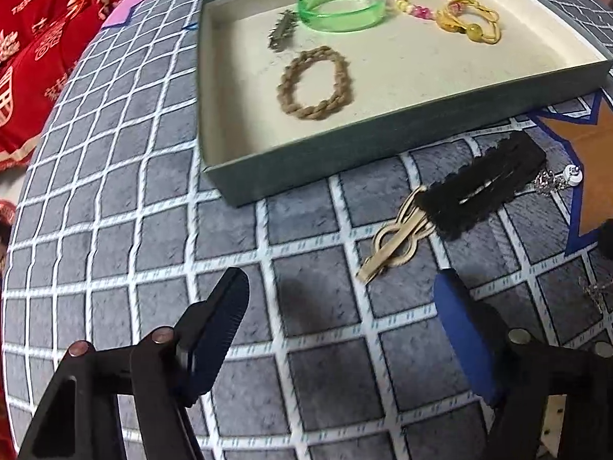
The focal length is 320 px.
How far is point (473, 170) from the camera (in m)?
0.149
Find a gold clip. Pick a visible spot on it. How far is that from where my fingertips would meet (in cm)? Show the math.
Where the fingertips would meet: at (339, 272), depth: about 13.1 cm
Gold clip: at (411, 224), depth: about 14.2 cm
Ahead = object depth - fingertip depth = 14.2 - 13.1 = 1.1 cm
Right of the fingertips: about 3.3 cm
Down from the fingertips: about -1.9 cm
Straight-line distance = sqrt(ahead^2 + right^2 + down^2) = sqrt(1.1^2 + 3.3^2 + (-1.9)^2) = 4.0 cm
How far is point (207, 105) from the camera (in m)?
0.167
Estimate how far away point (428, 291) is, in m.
0.129
